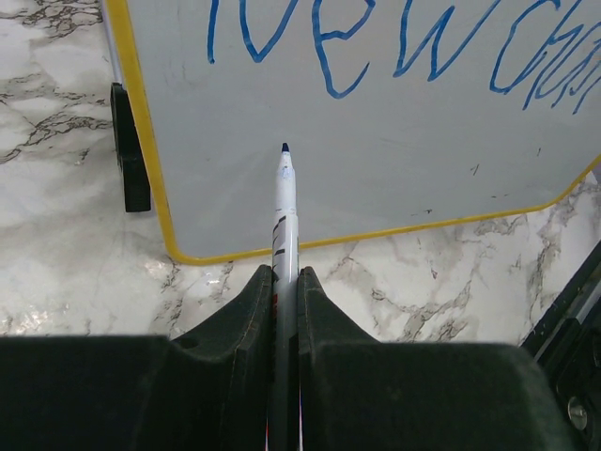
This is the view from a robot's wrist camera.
Given the spot at x=341, y=263 and the marker near x=285, y=217, return the one farther from the camera.
The spot at x=341, y=263, I'd say.
Compared with the spot at x=116, y=291, is the lettering near x=403, y=53 farther from the camera? Return a boolean.
False
Find out if the spot at x=93, y=318 is farther than 90 millimetres from the camera
Return a boolean.
True
What distance separates the spot at x=350, y=71 from the camera?
Somewhere near 151 millimetres.
What depth does the camera see the spot at x=286, y=217 at?
It's 141 millimetres away.
Distance of the spot at x=4, y=102 from the lens?
I'd estimate 193 millimetres.
How far off is the spot at x=357, y=207 from whoever took this picture?
The depth is 223 millimetres.
